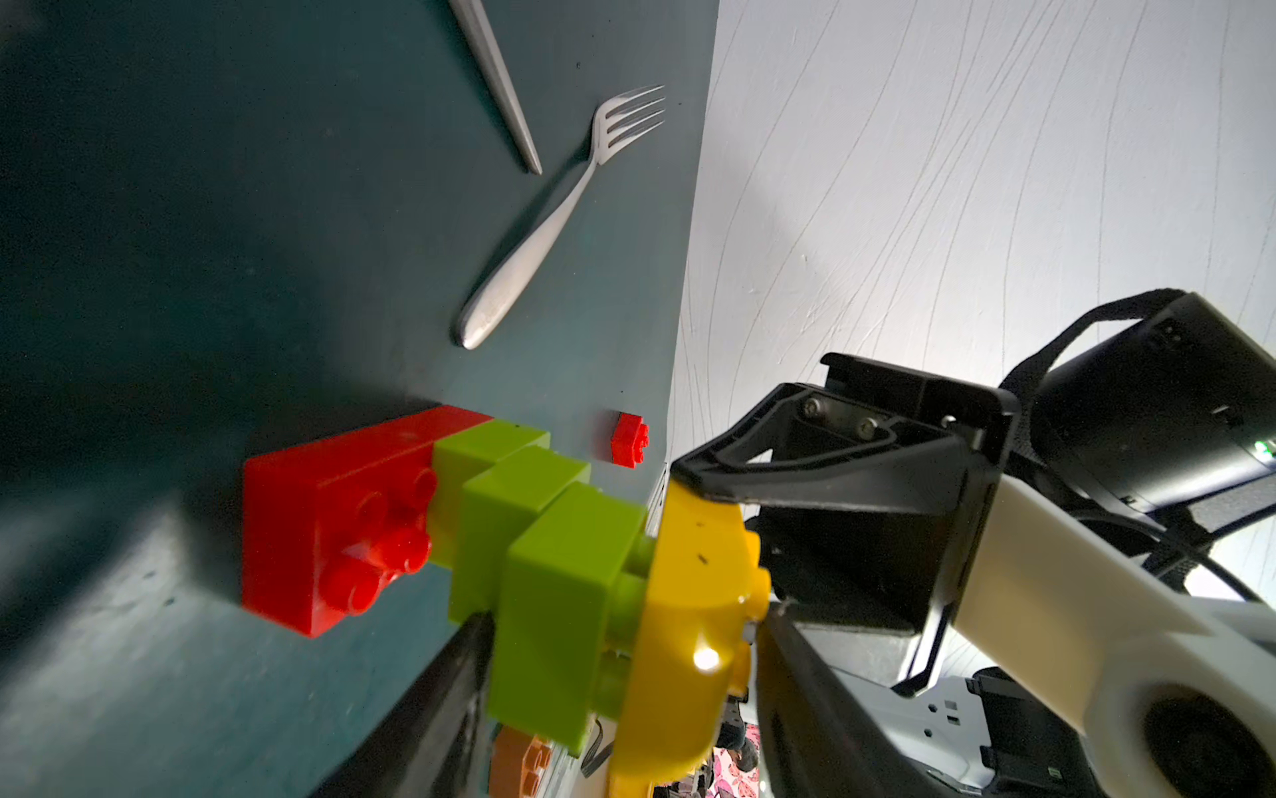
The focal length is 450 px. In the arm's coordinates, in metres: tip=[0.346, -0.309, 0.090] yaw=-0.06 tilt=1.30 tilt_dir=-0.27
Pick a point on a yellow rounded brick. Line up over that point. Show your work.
Yellow rounded brick: at (697, 608)
Spot straight below the gripper: (419, 573)
Offset right in the image ≈ -0.003 m
Offset up in the image ≈ 0.025 m (as if seen from straight overhead; perspective puts the point's pixel below the landing spot)
Image right, in the arm's axes = (cos(yaw), sin(yaw)) = (cos(-0.06), sin(-0.06)) = (0.998, -0.060)
Image up, in the arm's axes = (-sin(yaw), cos(yaw)) = (0.060, 0.998)
Move = offset right * image right + offset up * image up = -0.003 * (0.998, -0.060) + 0.025 * (0.060, 0.998) = (-0.001, 0.025) m
New position = tip + move = (0.346, -0.309) + (-0.001, 0.025) = (0.345, -0.284) m
Length of the move = sqrt((-0.001)^2 + 0.025^2) = 0.025 m
Lined up already (within 0.02 m)? 0.025 >= 0.02, so no
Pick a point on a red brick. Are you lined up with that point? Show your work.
Red brick: at (332, 525)
Spot straight below the gripper: (419, 573)
Offset right in the image ≈ -0.006 m
Offset up in the image ≈ 0.025 m
Image right, in the arm's axes = (cos(yaw), sin(yaw)) = (cos(-0.06), sin(-0.06)) = (0.998, -0.060)
Image up, in the arm's axes = (-sin(yaw), cos(yaw)) = (0.060, 0.998)
Move = offset right * image right + offset up * image up = -0.006 * (0.998, -0.060) + 0.025 * (0.060, 0.998) = (-0.004, 0.025) m
New position = tip + move = (0.346, -0.309) + (-0.004, 0.025) = (0.342, -0.284) m
Length of the move = sqrt((-0.004)^2 + 0.025^2) = 0.025 m
Lined up (within 0.02 m)? 0.025 >= 0.02, so no
